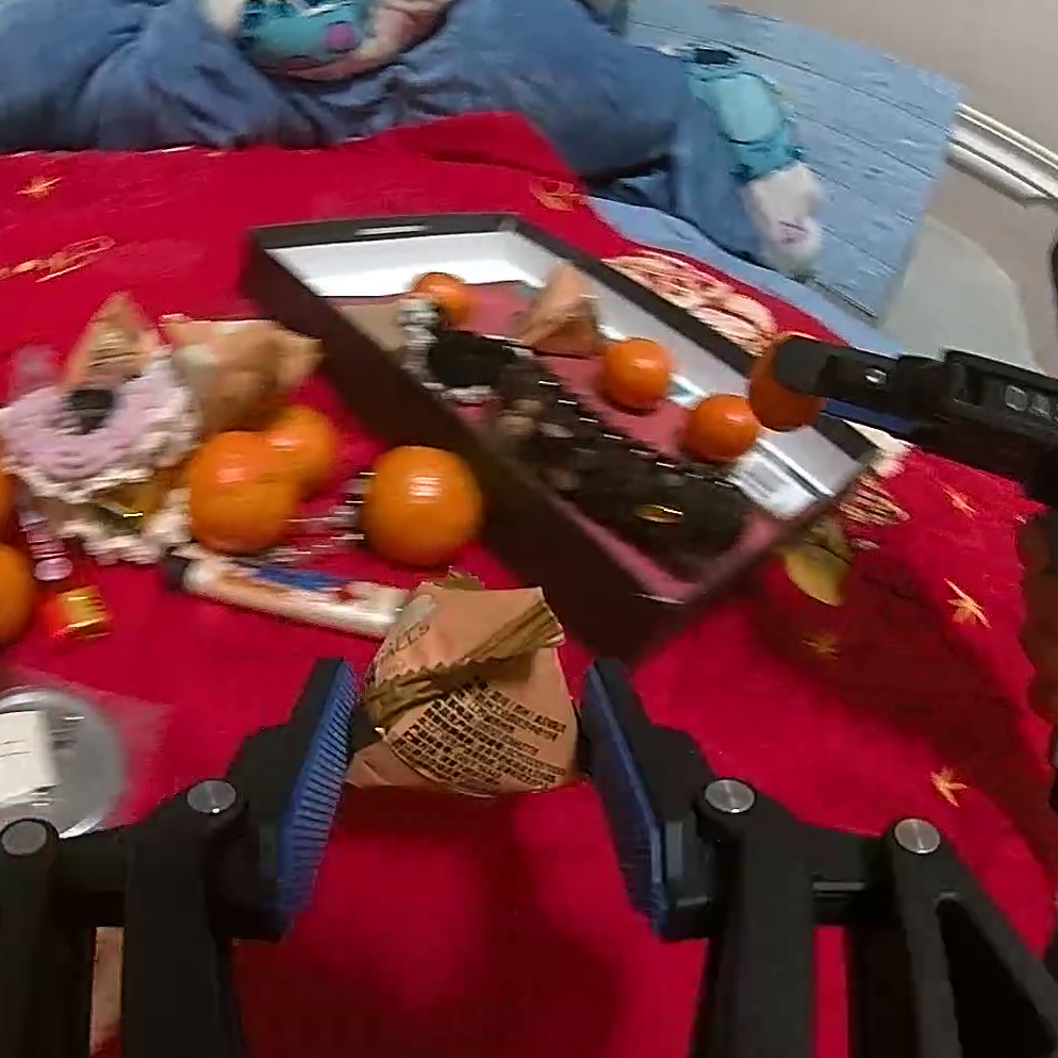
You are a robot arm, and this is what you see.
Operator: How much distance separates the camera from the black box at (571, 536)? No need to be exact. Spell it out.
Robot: twenty centimetres
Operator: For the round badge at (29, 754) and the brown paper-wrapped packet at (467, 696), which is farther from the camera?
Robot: the round badge
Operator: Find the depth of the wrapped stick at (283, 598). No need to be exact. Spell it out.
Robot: nineteen centimetres
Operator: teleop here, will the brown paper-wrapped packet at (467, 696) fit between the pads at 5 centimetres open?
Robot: yes
